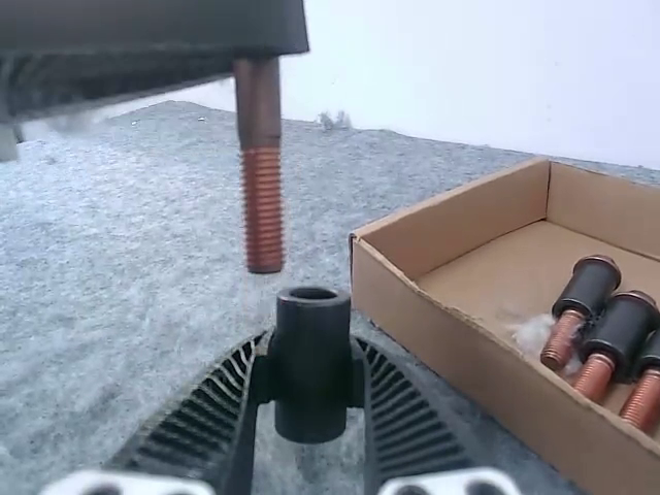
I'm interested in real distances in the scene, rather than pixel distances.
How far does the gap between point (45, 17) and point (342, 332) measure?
9.0 cm

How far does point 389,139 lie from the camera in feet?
1.710

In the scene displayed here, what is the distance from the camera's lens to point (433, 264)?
0.268 m

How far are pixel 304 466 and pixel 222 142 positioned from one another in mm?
451

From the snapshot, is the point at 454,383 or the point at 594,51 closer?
the point at 454,383

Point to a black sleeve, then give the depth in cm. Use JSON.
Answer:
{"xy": [310, 362], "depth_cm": 11.9}

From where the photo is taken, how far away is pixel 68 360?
0.216 meters

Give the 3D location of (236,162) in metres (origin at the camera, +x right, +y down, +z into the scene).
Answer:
(-0.107, -0.089, 0.481)

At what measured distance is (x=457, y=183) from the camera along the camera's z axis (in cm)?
40.0

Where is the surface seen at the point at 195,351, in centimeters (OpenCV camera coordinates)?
(-6.8, 4.8, 21.9)

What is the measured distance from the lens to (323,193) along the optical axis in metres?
0.398

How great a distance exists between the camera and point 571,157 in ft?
1.440

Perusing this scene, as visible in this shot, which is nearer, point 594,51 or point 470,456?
point 470,456

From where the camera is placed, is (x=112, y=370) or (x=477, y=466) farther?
(x=112, y=370)

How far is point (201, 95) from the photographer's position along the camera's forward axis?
70.3 centimetres

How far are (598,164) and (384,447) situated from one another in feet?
1.371

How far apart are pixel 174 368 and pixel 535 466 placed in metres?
0.151

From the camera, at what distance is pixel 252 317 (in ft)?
0.793
